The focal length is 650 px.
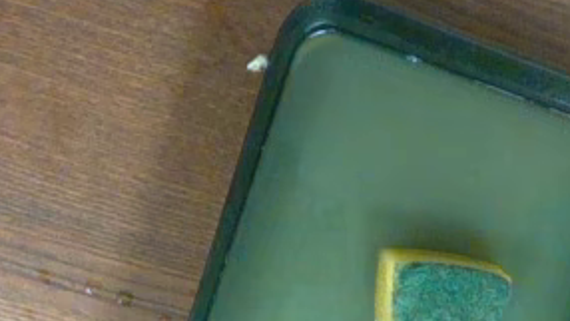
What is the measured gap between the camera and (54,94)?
0.30 m

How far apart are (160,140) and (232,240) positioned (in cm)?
5.6

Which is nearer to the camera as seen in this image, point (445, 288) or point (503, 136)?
point (445, 288)

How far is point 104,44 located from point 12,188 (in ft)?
0.25

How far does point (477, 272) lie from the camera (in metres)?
0.27

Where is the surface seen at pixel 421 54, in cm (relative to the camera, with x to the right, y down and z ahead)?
(6.1, -4.6, 29.3)

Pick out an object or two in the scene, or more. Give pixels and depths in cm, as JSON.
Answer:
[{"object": "green tray", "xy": [252, 258], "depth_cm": 29.7}]

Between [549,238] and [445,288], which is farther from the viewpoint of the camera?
[549,238]

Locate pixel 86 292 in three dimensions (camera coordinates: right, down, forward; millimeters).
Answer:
(-92, 61, 298)

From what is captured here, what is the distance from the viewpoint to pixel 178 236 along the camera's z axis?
30.0cm

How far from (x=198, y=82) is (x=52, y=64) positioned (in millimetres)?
65

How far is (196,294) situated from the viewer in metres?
0.30

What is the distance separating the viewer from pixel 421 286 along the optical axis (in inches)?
10.73

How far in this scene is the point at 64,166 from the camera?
0.30 m

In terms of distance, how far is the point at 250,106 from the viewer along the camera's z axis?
30.2 centimetres

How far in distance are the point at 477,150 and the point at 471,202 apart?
2.4 cm

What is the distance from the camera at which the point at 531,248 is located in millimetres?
299
